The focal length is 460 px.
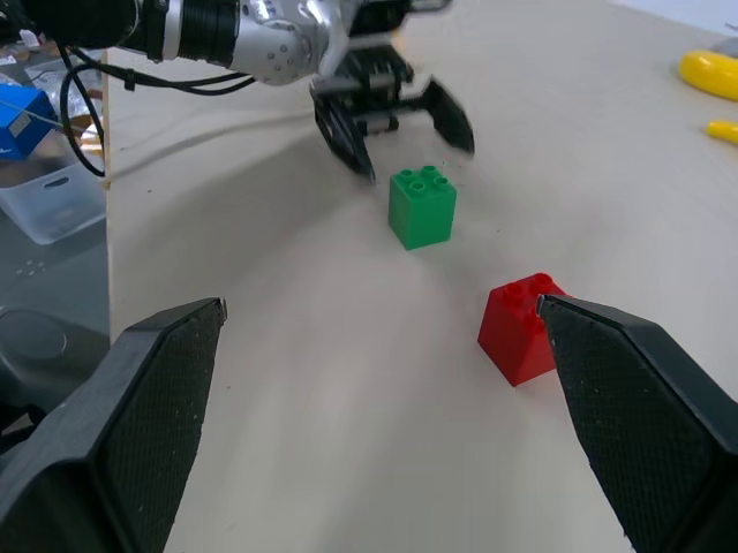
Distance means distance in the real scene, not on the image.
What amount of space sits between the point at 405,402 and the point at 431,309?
0.197 feet

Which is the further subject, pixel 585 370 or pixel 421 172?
pixel 421 172

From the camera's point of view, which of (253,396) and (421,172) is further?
(421,172)

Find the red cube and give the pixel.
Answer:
(525, 328)

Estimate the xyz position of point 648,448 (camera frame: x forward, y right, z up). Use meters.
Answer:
(0.066, 0.042, -0.026)

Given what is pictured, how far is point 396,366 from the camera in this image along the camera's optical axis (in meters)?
0.219

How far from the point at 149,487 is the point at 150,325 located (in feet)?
0.086

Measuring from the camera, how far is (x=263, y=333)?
0.235 m

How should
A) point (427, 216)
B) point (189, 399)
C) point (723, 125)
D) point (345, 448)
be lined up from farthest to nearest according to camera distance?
point (723, 125) > point (427, 216) > point (345, 448) > point (189, 399)

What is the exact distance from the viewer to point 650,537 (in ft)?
0.217

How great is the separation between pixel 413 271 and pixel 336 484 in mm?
131

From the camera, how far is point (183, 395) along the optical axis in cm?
7.9

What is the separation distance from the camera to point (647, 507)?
67mm

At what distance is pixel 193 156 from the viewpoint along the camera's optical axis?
14.67 inches

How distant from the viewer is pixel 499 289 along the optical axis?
206 mm

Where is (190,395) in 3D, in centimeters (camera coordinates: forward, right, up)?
(8.2, -3.1, -2.2)

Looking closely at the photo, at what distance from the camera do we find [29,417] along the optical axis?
14.92 inches

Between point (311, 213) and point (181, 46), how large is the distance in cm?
14.0
